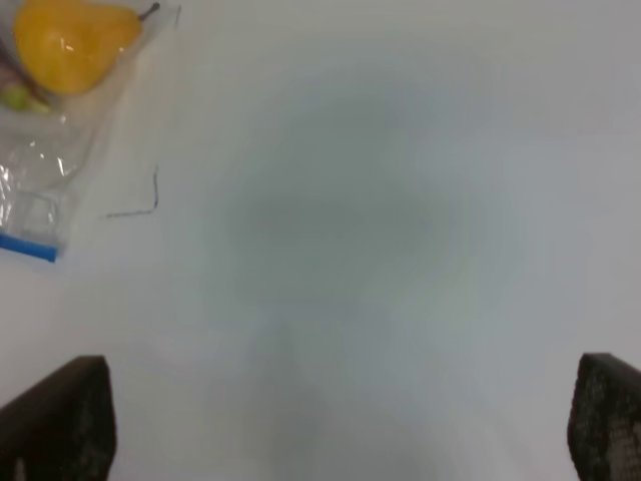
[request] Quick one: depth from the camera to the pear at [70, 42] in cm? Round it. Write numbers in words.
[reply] Forty-four centimetres
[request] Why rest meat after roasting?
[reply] Resting lets the juices settle so the meat stays moist when cut.
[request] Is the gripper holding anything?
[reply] No, there is nothing between its two dark tips.
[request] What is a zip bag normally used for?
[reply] Storing food or small items.
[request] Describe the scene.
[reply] A clear plastic bag with a blue strip lies at the upper left of a pale, mostly empty surface, with a yellow pear-shaped fruit and something darker beside it. Thin dark lines form a corner mark on the surface near the bag. Two dark gripper tips show at the lower left and right edges.
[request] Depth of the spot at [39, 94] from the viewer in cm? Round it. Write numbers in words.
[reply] Forty-eight centimetres
